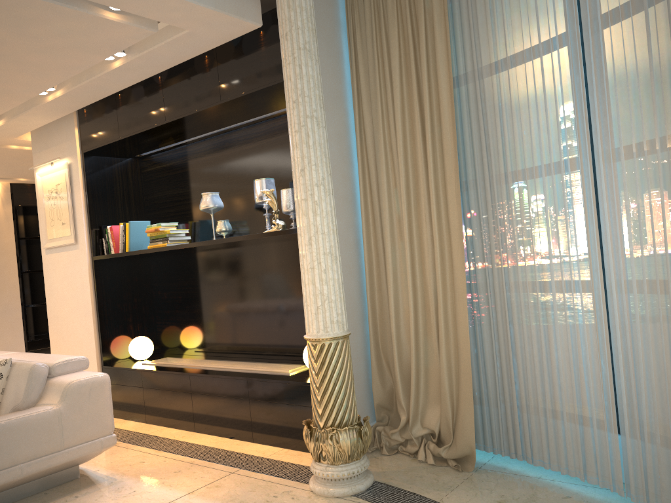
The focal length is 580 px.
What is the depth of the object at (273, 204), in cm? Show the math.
Edges: (271, 189), (276, 231)
Real span ≈ 28.0 cm
Apparent span = √((276 - 271)² + (231 - 189)²) = 42 px
Depth = focal length × real span / apparent span = 580 × 28.0 / 42 = 386.7 cm
